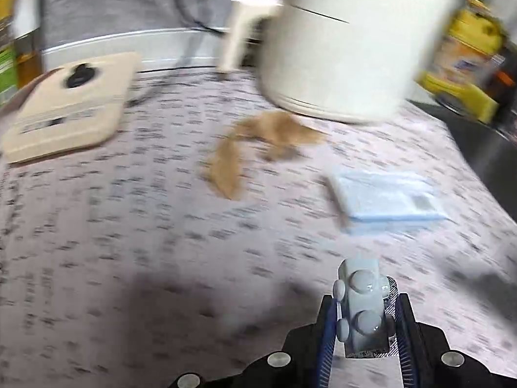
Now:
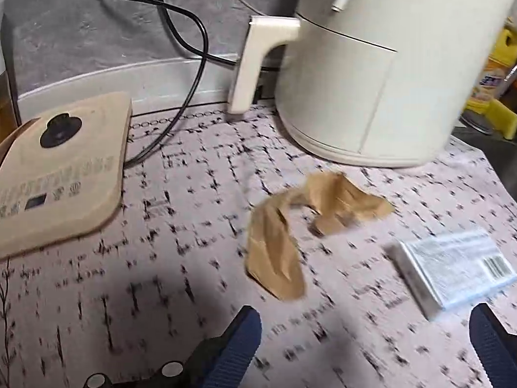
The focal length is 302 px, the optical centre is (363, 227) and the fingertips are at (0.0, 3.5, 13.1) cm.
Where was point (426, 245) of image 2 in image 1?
[355, 173]
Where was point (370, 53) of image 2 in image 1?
[325, 25]
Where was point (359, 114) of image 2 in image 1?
[316, 73]
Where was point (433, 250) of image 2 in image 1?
[360, 177]
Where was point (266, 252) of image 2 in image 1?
[223, 165]
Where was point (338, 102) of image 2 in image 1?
[300, 64]
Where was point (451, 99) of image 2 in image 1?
[400, 66]
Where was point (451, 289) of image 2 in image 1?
[367, 206]
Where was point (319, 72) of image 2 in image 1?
[284, 39]
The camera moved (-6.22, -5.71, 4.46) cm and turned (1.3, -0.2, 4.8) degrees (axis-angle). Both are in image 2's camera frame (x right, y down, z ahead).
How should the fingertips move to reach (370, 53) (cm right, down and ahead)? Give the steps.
In image 1: (325, 25)
Lens distortion: too large to triangulate
Estimated depth ≈ 22.0 cm
Right of the camera ≈ 0.6 cm
Down from the camera ≈ -14.4 cm
From the fingertips = (right, down, depth) − fingertips = (0.6, -14.4, 22.0) − (0.0, 3.5, 13.1) = (0.6, -17.9, 8.9) cm
If I closed now, would that point be between the fingertips? no
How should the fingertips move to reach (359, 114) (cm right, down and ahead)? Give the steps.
In image 1: (316, 73)
Lens distortion: too large to triangulate
Estimated depth ≈ 26.1 cm
Right of the camera ≈ -0.3 cm
Down from the camera ≈ -10.3 cm
From the fingertips = (right, down, depth) − fingertips = (-0.3, -10.3, 26.1) − (0.0, 3.5, 13.1) = (-0.3, -13.8, 13.0) cm
If I closed now, would that point be between the fingertips? no
